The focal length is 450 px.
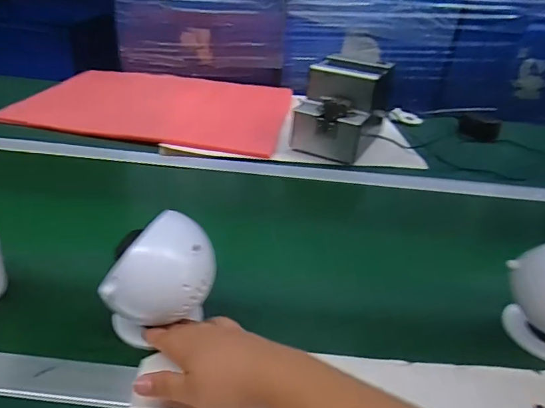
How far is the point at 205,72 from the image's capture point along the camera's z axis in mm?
1165

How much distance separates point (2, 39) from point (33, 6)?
0.712ft

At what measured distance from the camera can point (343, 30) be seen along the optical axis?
3.693ft

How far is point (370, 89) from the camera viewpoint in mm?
795

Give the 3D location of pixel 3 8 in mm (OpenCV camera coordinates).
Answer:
(-1262, -920, 2052)

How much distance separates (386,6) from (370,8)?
1.48 inches

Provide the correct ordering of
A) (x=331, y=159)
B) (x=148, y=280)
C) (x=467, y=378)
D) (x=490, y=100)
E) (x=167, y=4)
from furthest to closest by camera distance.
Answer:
(x=490, y=100), (x=167, y=4), (x=331, y=159), (x=467, y=378), (x=148, y=280)

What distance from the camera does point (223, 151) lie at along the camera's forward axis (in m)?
0.83

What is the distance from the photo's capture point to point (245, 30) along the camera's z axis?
1123 millimetres

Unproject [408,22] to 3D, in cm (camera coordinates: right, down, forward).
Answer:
(32.1, -43.1, 109.7)

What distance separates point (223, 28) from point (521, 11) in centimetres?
70.7

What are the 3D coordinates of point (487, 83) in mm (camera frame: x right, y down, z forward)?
(545, -307, 1194)

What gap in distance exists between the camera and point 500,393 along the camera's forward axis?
42.6 centimetres

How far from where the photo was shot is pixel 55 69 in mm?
2324

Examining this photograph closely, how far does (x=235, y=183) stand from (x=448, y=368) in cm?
83.2

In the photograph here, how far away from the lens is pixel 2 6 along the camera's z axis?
204.7cm

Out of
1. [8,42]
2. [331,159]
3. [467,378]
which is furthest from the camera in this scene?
[8,42]

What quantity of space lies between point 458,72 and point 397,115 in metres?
0.28

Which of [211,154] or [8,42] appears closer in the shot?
[211,154]

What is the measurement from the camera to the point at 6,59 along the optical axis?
2.18 metres

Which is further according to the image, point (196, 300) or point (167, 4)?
point (167, 4)

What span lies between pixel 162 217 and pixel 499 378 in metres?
0.34

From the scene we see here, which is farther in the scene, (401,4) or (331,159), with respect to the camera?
(401,4)
